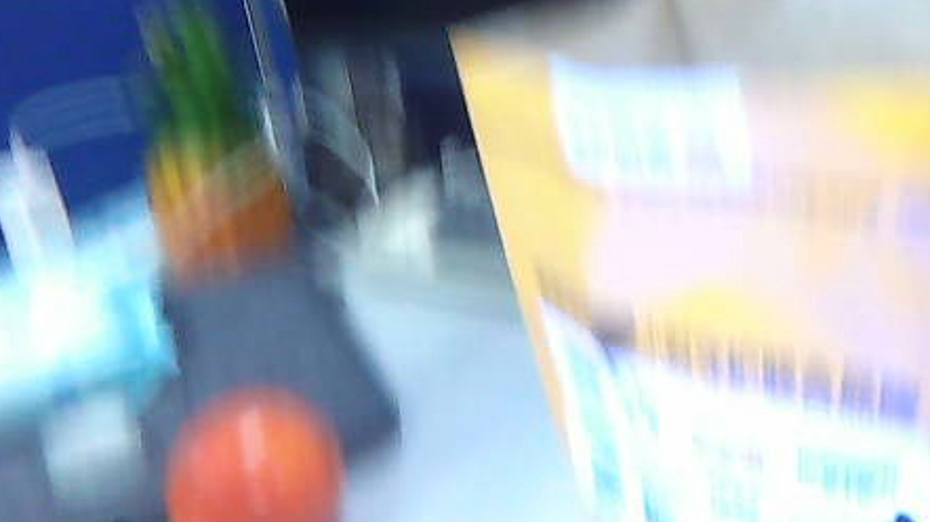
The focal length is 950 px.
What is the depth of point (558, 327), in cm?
26.7
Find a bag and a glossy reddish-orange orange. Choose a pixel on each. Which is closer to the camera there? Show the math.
Bag: pixel (823, 184), depth: about 18.6 cm
Glossy reddish-orange orange: pixel (257, 466), depth: about 42.7 cm
Compare the depths: 18.6 < 42.7
Answer: bag
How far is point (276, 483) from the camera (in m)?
0.427
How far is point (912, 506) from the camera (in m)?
0.207
